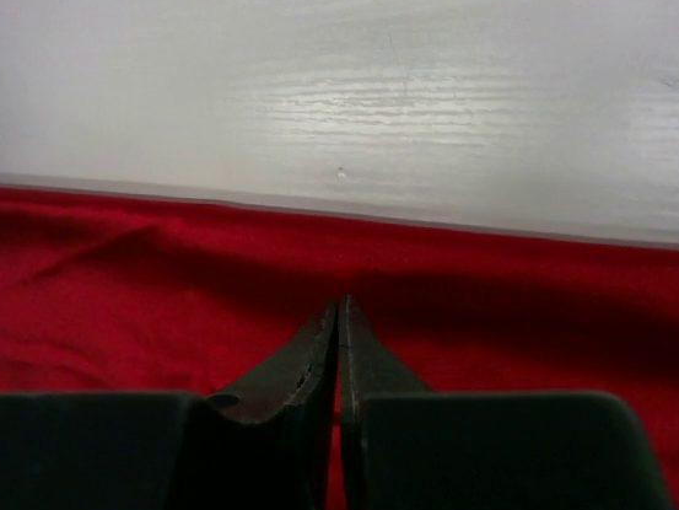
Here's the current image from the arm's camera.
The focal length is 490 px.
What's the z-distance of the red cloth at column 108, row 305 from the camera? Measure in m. 0.229 m
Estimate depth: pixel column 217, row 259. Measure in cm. 18.9 cm
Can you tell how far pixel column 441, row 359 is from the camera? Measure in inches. 6.5 in
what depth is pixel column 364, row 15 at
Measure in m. 0.146 m
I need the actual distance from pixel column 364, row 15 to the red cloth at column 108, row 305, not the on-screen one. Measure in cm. 17.1 cm
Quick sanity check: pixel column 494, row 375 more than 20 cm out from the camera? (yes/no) no
